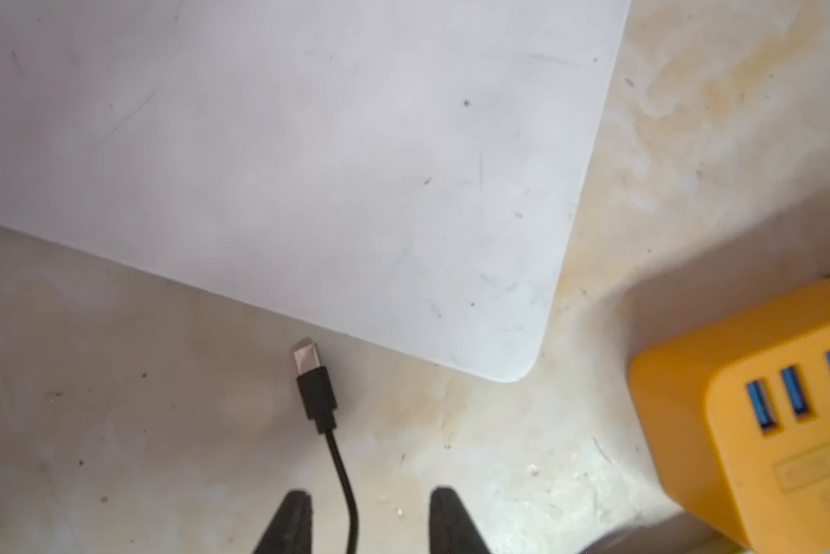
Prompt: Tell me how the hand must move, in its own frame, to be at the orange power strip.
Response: 0.112 m to the right, 0.004 m up and 0.016 m forward in the hand's frame.

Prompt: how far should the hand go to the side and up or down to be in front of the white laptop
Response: 0.034 m to the left and 0.067 m up to line up with the white laptop.

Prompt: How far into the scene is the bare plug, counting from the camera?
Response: That's 0.128 m.

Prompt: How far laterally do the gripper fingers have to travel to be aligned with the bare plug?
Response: Estimate: 0.015 m to the left.

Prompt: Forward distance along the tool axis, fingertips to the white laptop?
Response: The white laptop: 0.066 m.

